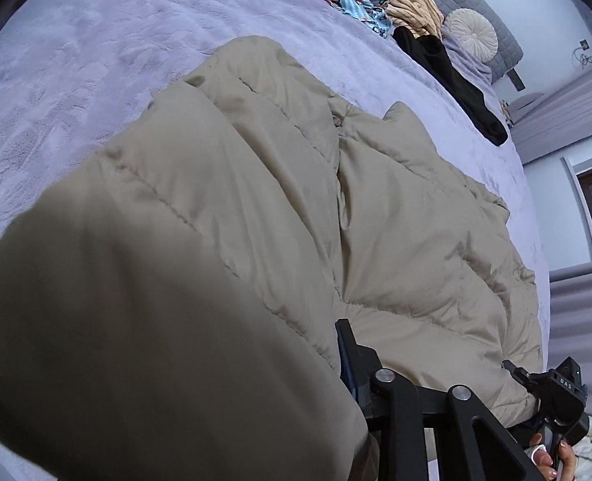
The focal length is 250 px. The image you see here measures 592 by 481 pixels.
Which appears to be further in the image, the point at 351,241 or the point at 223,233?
the point at 351,241

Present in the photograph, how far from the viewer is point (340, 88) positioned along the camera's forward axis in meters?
0.283

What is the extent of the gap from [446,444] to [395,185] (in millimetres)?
143

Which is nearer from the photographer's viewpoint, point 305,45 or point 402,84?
point 305,45

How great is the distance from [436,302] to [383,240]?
0.182 ft

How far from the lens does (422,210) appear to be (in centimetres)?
14.9

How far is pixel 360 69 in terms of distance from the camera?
32.9cm

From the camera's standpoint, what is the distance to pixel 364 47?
1.196ft

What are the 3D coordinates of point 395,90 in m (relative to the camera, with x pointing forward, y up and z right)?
(0.362, 0.265, 0.168)

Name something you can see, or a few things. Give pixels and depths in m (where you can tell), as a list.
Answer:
- round cushion (470,31)
- wide bed (72,83)
- black garment (464,88): 0.609 m
- beige quilted coat (403,227): 0.138 m
- tan blanket (415,5)

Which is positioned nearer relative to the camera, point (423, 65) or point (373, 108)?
point (373, 108)

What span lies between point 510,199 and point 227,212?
785 mm

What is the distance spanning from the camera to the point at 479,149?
0.494m

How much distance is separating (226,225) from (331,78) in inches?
11.82

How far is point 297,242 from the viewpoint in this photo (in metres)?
0.089

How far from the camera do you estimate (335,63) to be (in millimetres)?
299

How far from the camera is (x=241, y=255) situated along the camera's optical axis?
0.072m

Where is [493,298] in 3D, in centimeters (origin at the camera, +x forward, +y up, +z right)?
(17.1, -4.7, 17.5)
